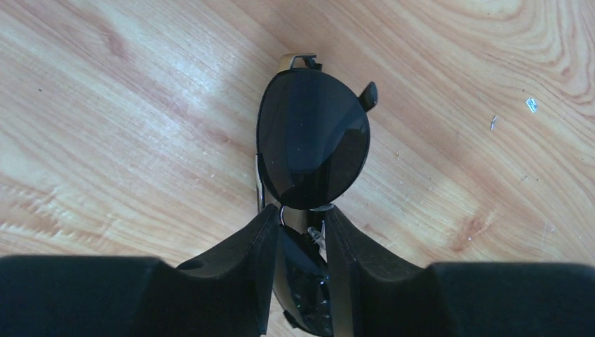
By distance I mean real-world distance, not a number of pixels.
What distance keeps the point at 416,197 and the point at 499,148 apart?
2.05 inches

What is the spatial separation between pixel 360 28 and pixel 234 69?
5.7 centimetres

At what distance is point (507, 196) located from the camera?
17.9cm

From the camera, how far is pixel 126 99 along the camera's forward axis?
5.05 inches

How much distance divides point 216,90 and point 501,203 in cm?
17.3

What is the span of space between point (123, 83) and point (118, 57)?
10mm

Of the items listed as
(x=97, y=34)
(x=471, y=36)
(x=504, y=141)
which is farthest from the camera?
(x=504, y=141)

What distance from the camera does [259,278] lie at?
0.272 feet

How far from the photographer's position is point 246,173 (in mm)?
150

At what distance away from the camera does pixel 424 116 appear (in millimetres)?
151

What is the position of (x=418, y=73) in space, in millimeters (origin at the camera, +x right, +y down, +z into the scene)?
(54, -46, 142)

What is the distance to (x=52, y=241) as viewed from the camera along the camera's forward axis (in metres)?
0.149

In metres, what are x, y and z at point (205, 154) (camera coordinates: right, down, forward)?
(-0.046, -0.008, 0.143)

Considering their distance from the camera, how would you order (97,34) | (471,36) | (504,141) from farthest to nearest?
(504,141)
(471,36)
(97,34)

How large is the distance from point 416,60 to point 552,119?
0.292 feet

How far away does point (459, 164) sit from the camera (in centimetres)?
16.5

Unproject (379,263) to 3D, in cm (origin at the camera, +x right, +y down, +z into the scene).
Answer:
(2.0, 2.3, 7.7)

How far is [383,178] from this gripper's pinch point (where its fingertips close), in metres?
0.048

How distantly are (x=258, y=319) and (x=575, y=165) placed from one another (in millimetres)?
203

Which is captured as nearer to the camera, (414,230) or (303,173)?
(303,173)

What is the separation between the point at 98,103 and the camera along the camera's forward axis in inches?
5.01

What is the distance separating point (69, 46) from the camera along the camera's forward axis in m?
0.118

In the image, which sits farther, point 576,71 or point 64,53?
point 576,71

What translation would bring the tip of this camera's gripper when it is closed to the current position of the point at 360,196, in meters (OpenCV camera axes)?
(0.032, -0.005, 0.015)

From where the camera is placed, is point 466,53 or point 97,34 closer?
point 97,34

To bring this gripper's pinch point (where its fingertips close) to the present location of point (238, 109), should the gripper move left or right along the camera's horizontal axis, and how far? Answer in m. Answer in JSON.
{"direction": "left", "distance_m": 0.028}

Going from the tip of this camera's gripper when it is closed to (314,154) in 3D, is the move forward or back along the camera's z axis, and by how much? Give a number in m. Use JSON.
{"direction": "back", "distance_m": 0.031}
